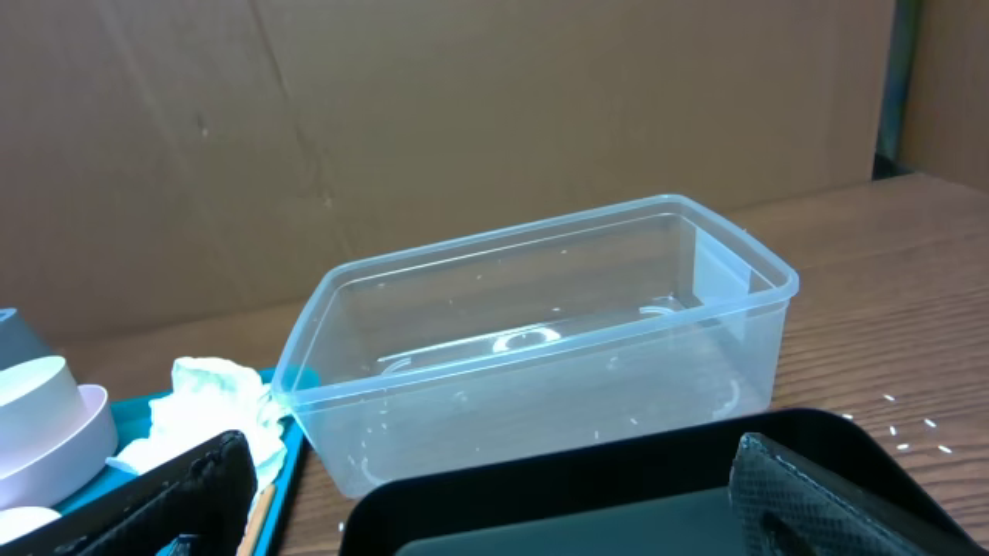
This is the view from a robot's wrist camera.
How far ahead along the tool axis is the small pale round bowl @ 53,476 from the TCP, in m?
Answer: approx. 0.194 m
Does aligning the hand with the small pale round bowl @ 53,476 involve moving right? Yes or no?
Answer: no
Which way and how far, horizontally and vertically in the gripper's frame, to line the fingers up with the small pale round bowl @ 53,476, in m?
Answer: left 0.318 m and down 0.211 m
